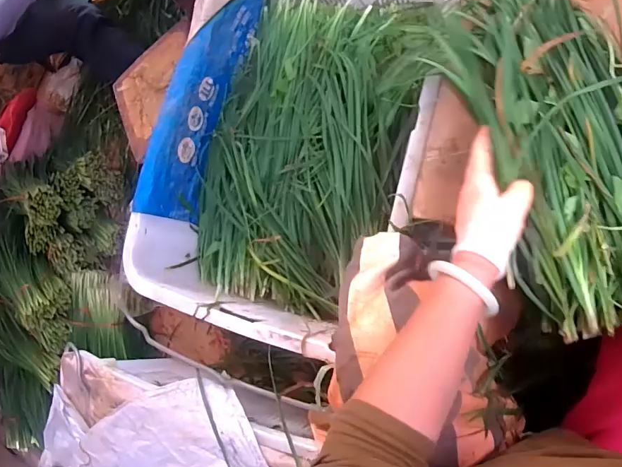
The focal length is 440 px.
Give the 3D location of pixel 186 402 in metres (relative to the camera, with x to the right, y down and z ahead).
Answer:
(-0.207, 0.254, 0.622)

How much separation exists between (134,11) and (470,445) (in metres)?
1.279

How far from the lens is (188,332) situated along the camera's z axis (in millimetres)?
1041

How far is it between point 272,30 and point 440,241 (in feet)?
1.806

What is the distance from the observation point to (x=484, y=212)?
384mm

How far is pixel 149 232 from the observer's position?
72.9 centimetres

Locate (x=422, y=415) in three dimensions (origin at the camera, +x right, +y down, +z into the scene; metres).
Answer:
(0.081, 0.146, 0.317)

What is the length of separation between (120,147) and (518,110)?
3.926 feet

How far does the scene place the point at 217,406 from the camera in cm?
61.6

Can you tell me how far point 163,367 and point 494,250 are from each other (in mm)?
733

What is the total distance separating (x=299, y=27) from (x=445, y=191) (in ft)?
1.626

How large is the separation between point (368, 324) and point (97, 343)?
0.828 metres

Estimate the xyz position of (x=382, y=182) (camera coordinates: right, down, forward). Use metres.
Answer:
(0.114, -0.081, 0.688)

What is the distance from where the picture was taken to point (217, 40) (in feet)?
2.498

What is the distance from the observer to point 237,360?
38.13 inches

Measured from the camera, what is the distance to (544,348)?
0.579 meters

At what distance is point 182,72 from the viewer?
2.370ft

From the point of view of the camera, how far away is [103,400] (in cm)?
68.4
